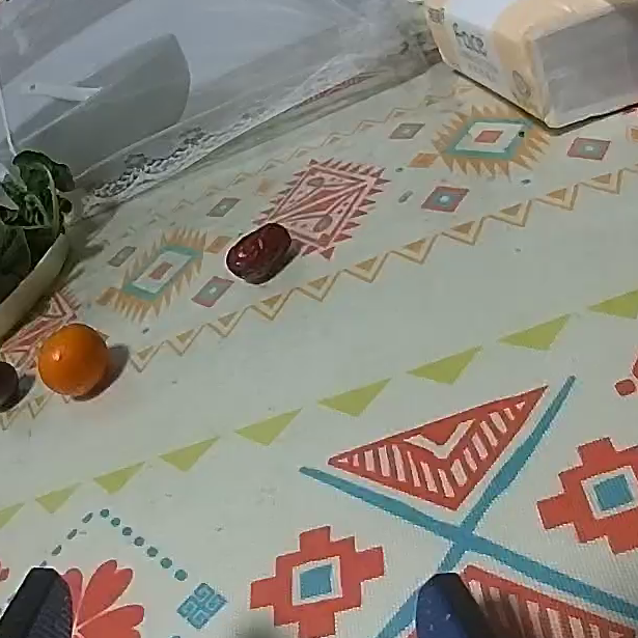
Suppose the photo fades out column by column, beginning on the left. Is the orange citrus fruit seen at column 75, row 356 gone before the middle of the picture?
yes

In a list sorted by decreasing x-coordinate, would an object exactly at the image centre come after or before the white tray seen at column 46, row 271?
before

